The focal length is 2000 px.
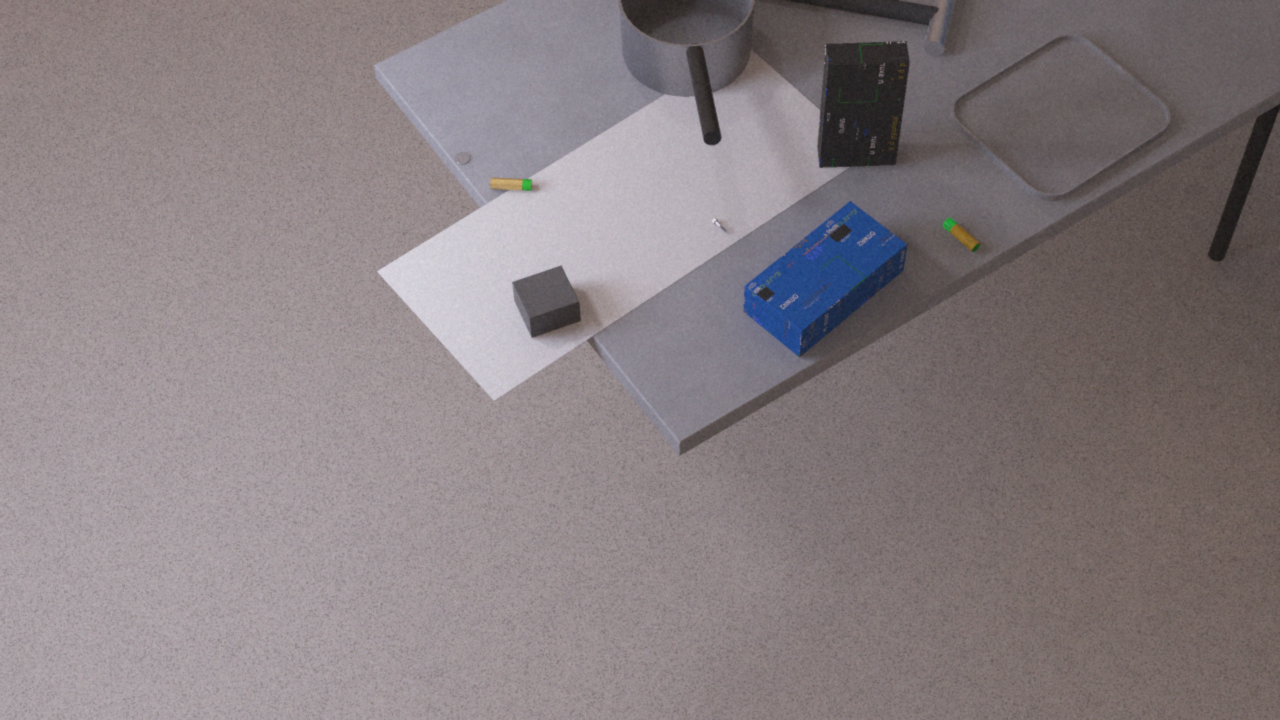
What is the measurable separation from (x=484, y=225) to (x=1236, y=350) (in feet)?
4.745

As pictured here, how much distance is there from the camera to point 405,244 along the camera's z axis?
3.421m

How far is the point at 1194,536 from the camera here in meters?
3.077

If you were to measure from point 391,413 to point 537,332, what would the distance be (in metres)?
0.962

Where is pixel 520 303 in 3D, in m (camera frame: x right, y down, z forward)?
(-0.138, -0.065, 2.314)

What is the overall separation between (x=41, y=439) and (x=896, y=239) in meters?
1.561

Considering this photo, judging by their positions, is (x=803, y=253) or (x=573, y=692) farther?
(x=573, y=692)

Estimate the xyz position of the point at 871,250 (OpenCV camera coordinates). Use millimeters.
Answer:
(268, -127, 2320)

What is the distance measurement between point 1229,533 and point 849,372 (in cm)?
64.2

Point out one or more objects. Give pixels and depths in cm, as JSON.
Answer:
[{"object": "battery", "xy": [961, 234], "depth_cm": 238.0}]

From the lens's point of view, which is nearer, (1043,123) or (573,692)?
(1043,123)

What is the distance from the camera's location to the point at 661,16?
102.30 inches

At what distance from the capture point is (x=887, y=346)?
3.285 metres

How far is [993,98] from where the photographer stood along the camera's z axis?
2.512 metres

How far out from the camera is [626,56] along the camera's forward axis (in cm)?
253.8

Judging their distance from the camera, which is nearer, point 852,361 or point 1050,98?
point 1050,98

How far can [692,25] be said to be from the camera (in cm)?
258.8

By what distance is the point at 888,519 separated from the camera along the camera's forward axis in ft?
10.182
